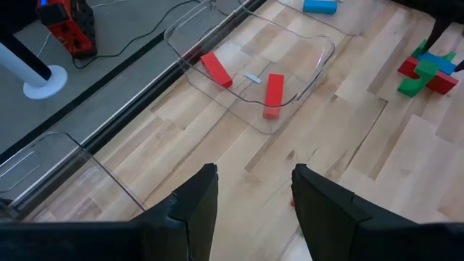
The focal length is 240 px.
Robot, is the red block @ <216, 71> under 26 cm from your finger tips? nope
